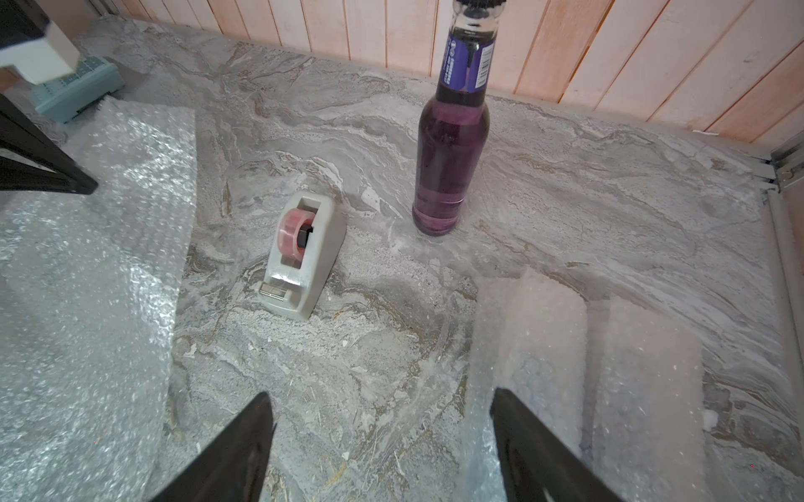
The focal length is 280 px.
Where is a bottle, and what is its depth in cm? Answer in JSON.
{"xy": [453, 122], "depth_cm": 19.4}
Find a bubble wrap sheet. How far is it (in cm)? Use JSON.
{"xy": [93, 253], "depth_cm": 34.0}
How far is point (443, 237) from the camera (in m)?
0.323
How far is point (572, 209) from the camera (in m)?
0.330
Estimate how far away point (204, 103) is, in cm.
44.7
